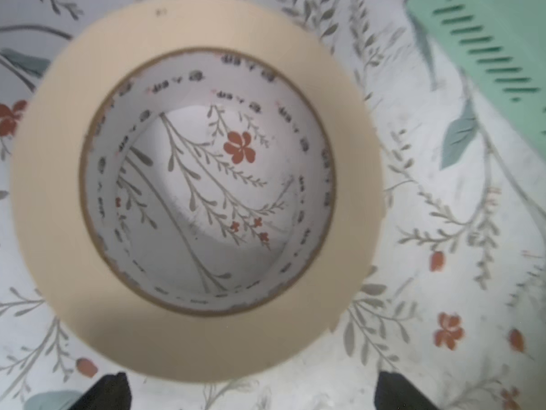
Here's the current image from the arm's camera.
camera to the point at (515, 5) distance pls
About 13.7 cm
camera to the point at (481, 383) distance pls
About 15.1 cm
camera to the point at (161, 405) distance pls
About 11.4 cm
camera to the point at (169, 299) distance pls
About 9.2 cm
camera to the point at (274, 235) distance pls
About 13.4 cm
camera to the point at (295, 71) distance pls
About 10.7 cm
